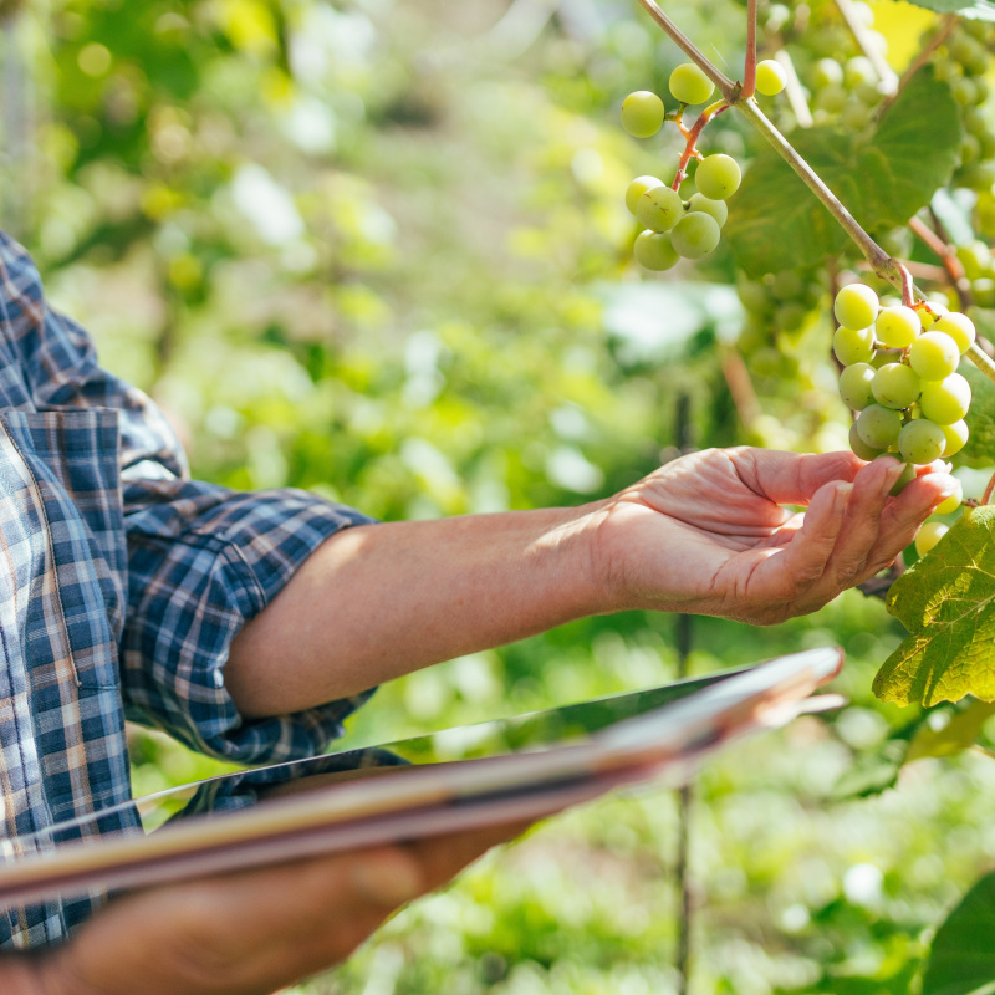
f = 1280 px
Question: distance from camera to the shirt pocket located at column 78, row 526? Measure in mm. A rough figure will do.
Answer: Estimated at 556 millimetres.

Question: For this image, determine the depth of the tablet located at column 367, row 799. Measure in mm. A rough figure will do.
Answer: 332 millimetres, roughly.

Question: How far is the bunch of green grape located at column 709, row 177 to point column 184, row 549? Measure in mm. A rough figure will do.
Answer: I'd say 308 millimetres.

